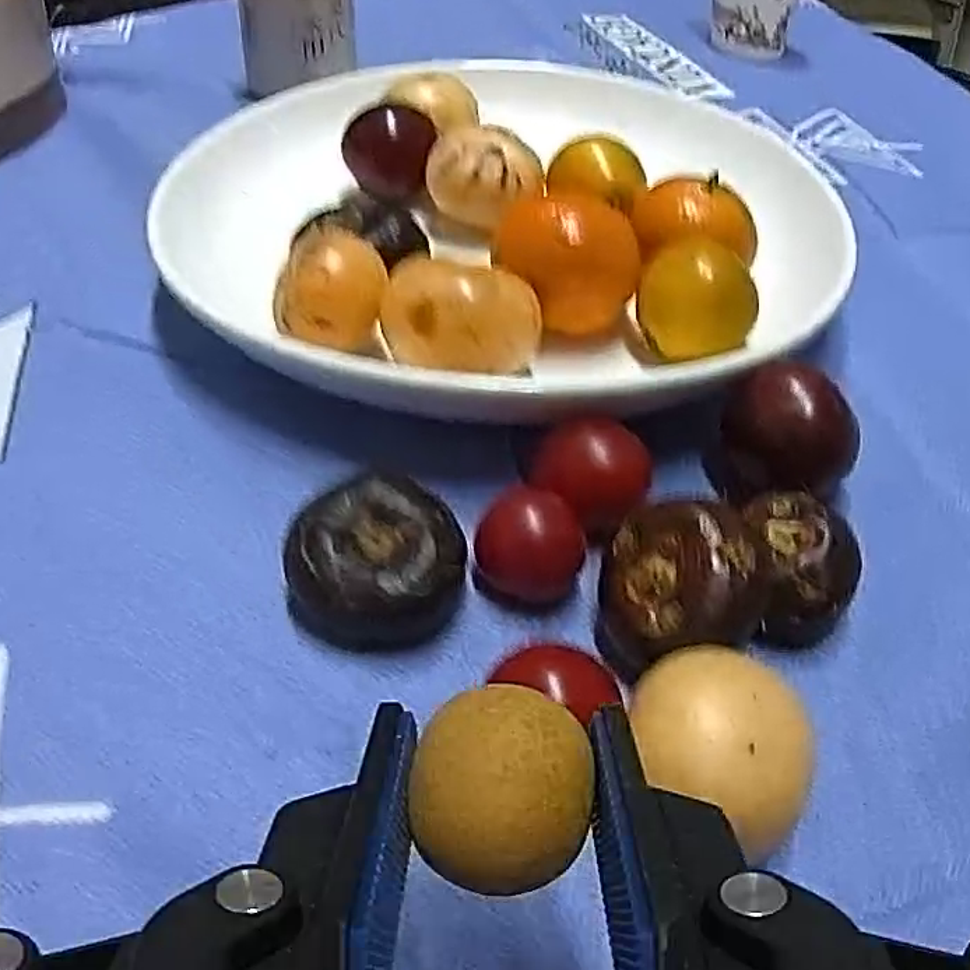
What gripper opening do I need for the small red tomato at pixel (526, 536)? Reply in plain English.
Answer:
The real width of the small red tomato at pixel (526, 536) is roughly 0.026 m.
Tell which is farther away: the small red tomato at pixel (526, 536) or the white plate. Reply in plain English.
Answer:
Depth comparison of the small red tomato at pixel (526, 536) and the white plate: the farther is the white plate.
